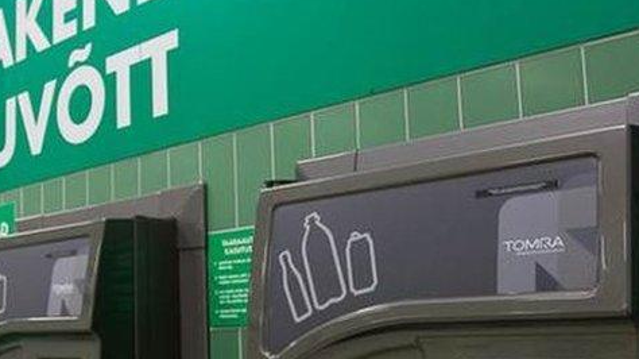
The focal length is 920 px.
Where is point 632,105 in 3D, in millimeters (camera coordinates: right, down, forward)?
(440, -103, 1347)

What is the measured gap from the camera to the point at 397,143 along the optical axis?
161 cm

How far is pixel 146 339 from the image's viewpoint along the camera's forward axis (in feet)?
6.18

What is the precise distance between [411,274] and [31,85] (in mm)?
1687

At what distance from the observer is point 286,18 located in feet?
6.13

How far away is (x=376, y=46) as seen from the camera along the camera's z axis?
5.58ft

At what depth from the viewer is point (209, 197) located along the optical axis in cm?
200

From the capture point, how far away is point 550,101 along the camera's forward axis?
1.46 m

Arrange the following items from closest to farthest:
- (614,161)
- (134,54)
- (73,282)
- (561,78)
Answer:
(614,161) → (561,78) → (73,282) → (134,54)

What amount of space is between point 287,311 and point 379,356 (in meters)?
0.17

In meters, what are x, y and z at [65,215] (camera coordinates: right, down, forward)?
(-0.66, 0.09, 2.33)

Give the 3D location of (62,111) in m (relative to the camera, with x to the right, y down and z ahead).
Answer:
(-0.70, -0.19, 2.45)

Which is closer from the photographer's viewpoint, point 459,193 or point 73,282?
point 459,193

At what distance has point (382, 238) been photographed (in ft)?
4.20

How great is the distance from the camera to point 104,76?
2.33 meters

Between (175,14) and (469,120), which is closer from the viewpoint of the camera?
(469,120)

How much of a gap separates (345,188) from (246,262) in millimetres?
602

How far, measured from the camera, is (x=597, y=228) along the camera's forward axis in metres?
1.10

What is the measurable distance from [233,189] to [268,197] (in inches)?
21.4

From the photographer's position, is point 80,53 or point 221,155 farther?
point 80,53

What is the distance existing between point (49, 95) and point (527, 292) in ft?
5.74

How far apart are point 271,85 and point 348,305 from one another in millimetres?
721

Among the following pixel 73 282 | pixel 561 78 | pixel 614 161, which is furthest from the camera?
pixel 73 282
